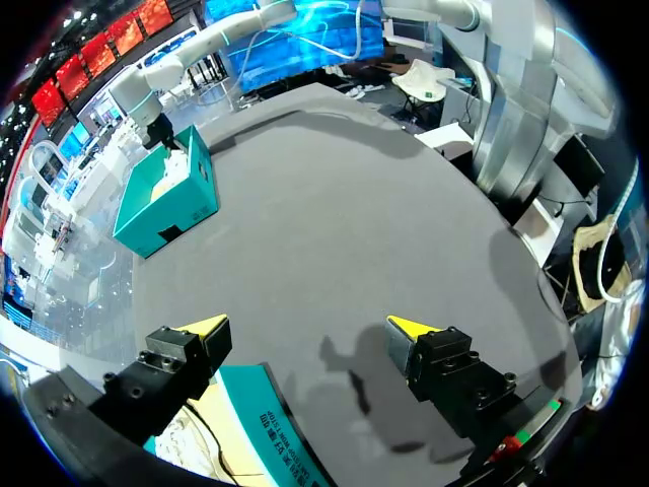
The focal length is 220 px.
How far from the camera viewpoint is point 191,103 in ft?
12.257

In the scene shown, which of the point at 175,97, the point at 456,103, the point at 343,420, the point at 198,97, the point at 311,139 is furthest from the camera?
the point at 175,97

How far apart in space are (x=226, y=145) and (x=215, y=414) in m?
0.819

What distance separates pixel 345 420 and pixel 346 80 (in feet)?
11.905

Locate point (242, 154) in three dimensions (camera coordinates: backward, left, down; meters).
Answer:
(-0.633, 0.247, -0.289)

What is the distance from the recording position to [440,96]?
1.423 metres

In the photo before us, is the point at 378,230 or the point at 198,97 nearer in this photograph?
the point at 378,230

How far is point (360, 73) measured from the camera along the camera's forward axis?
2715mm

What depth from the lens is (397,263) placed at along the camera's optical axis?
1.241ft

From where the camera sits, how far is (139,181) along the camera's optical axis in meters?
0.580

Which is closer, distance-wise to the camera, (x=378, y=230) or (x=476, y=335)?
(x=476, y=335)

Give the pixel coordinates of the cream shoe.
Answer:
(198, 446)

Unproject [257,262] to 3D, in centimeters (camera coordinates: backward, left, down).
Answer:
(-42.9, 12.5, 4.0)

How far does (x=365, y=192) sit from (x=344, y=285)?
0.725ft

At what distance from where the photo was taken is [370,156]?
0.527 m

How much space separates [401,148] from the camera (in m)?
0.528

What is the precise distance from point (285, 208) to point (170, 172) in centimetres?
37.0

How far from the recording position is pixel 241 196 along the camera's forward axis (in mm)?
533
